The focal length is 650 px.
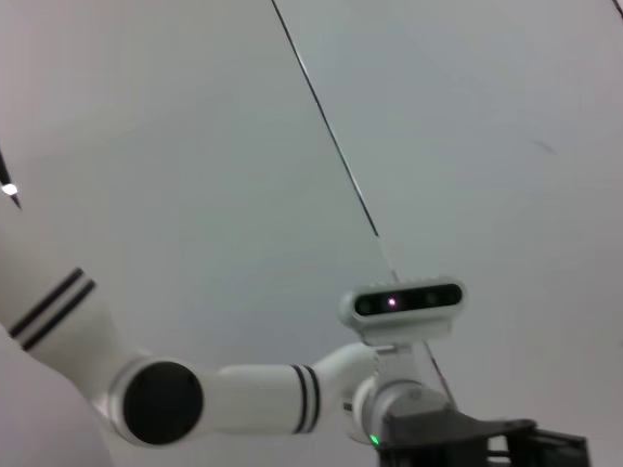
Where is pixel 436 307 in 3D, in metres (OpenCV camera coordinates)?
(0.096, 0.057, 0.507)

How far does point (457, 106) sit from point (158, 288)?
16.52 inches

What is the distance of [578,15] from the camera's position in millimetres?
795

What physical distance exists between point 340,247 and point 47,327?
38.4 cm

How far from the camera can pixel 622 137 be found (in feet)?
2.518

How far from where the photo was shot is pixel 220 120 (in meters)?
0.814

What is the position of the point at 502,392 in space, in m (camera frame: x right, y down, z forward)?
(0.212, 0.177, 0.731)

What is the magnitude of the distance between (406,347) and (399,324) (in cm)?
2.4

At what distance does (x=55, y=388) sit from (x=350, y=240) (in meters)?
0.426

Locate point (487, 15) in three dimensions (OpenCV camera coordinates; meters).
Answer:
(0.217, -0.269, 0.808)

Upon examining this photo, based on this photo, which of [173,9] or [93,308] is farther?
[173,9]

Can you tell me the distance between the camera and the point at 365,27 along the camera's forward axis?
2.695 ft

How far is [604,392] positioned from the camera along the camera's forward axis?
72.3cm

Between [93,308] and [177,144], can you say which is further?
[177,144]

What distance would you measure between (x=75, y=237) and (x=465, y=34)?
53.5cm

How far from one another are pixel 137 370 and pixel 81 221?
390 mm

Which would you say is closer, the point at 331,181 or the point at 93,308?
the point at 93,308

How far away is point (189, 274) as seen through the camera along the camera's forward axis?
78.1 centimetres

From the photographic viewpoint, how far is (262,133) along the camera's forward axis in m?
0.807

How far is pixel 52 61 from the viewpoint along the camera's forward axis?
2.760 ft

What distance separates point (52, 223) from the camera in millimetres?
802
